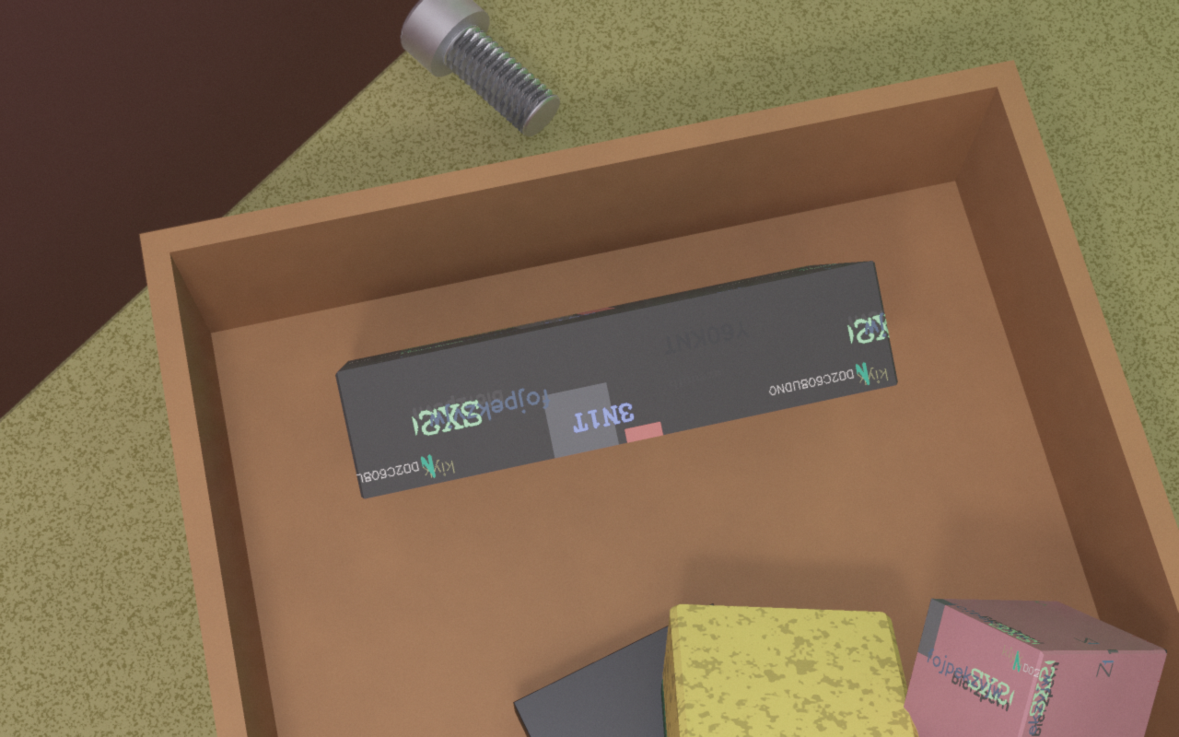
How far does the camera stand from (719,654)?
55.5cm

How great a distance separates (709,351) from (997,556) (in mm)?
147

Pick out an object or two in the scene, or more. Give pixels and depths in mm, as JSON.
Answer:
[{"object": "bolt", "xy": [477, 61], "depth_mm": 676}]

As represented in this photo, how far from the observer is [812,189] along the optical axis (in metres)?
0.660

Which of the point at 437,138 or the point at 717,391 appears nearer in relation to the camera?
the point at 717,391

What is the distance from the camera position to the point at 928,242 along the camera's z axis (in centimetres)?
67.3

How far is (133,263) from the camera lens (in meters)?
1.294

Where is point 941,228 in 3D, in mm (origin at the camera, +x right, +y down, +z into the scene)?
(132, -52, 675)

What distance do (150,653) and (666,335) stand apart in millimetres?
214

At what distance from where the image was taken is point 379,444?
0.550 metres

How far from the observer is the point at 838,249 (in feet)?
2.204

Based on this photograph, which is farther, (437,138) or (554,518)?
(437,138)

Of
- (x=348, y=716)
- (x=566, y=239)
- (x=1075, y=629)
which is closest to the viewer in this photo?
(x=1075, y=629)

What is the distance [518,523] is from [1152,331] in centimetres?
24.4

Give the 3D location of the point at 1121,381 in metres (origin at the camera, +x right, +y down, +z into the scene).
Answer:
(0.170, 0.004, 0.578)

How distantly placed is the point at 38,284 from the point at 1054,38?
75.0cm

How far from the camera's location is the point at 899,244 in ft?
2.207

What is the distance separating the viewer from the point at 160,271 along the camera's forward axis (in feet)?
1.930
